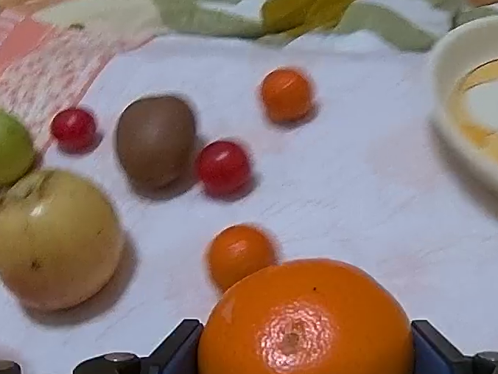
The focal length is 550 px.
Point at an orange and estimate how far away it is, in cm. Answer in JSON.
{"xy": [303, 357], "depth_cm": 10.9}
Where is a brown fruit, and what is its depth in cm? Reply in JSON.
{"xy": [156, 127], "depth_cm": 31.2}
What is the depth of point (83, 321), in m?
0.265
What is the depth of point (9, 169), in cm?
32.7
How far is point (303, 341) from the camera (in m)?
0.111
